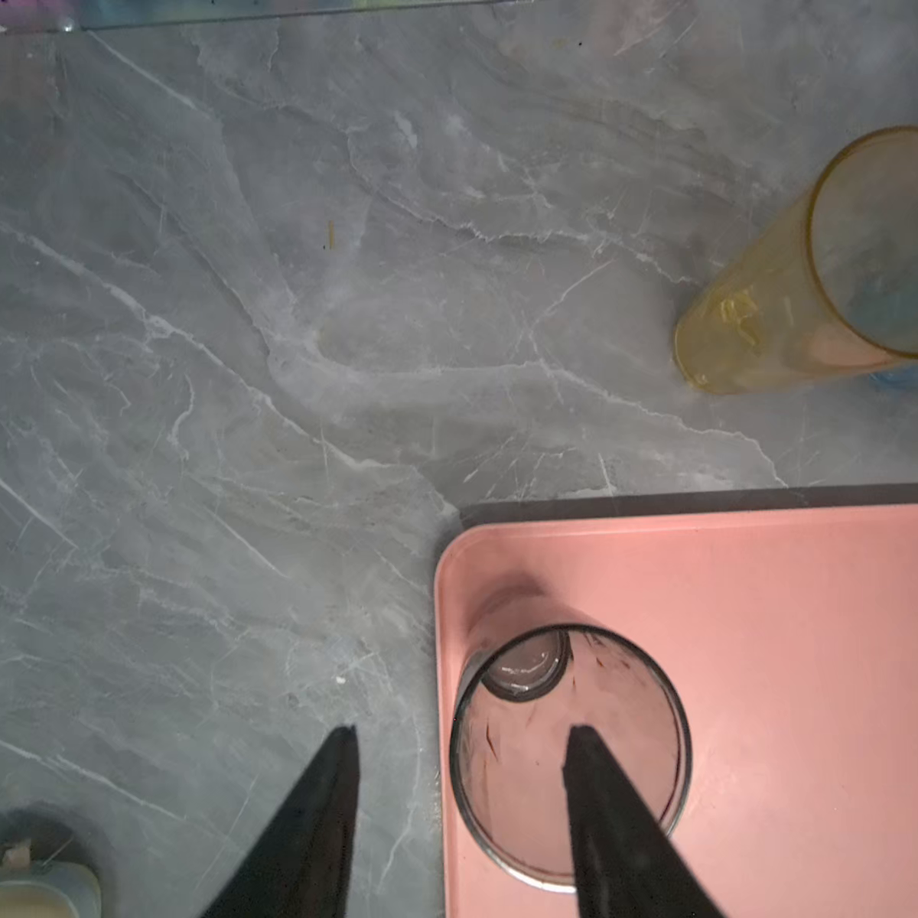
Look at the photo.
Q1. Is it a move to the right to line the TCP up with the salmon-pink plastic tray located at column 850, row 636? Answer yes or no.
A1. yes

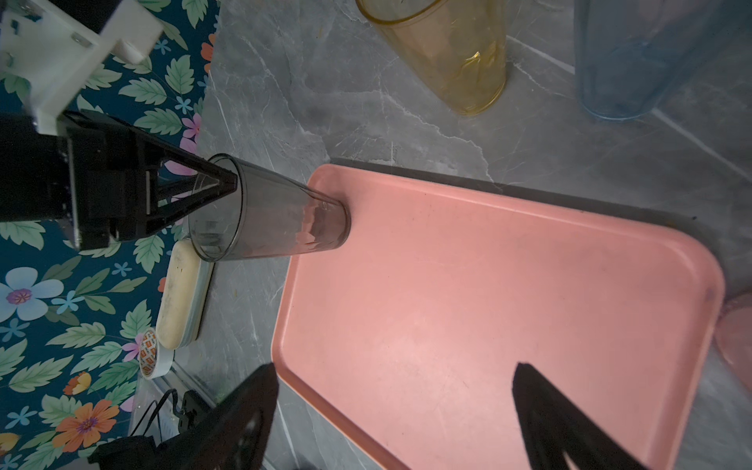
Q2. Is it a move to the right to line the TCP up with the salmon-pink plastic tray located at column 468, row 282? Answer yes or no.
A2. yes

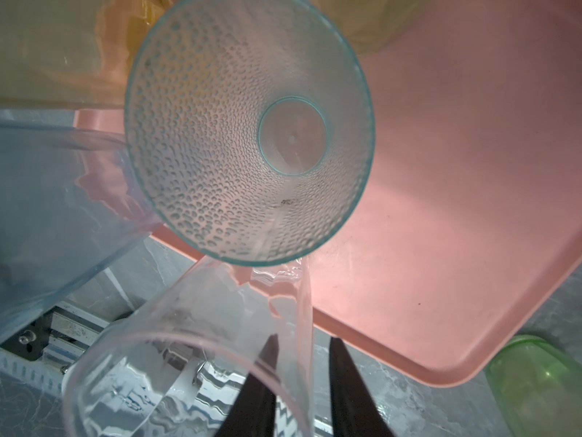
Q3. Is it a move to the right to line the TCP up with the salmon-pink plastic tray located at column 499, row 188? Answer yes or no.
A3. yes

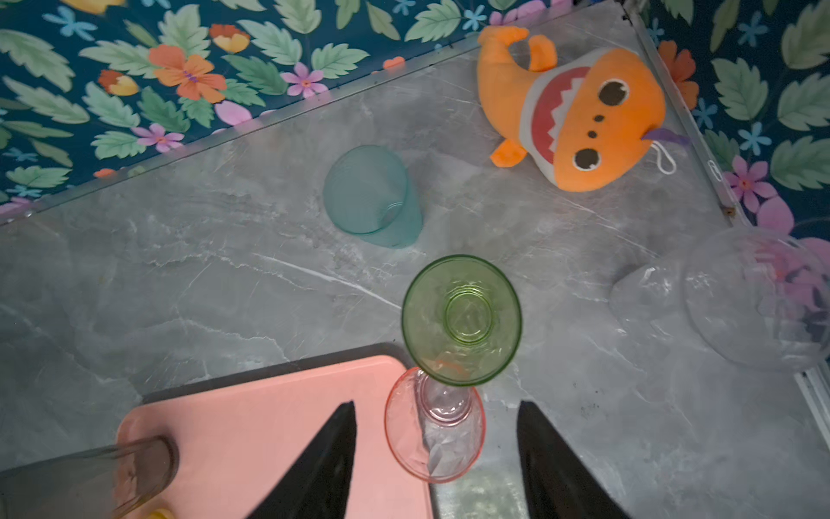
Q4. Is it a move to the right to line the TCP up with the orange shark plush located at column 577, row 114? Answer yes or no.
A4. yes

